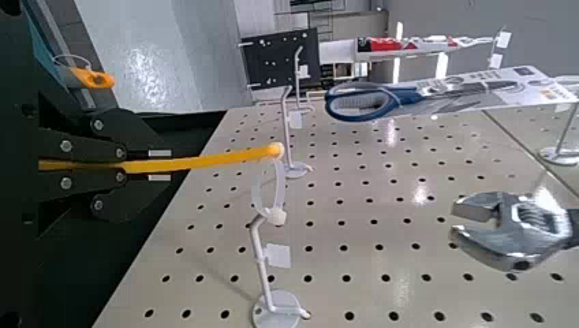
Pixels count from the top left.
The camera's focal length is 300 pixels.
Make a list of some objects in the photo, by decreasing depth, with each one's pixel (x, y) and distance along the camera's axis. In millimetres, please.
- red and white tube: [365, 49]; 411 mm
- white pegboard hook: [501, 38]; 402 mm
- white pegboard hook: [294, 170]; 343 mm
- blue scissors: [381, 100]; 272 mm
- silver adjustable wrench: [527, 233]; 129 mm

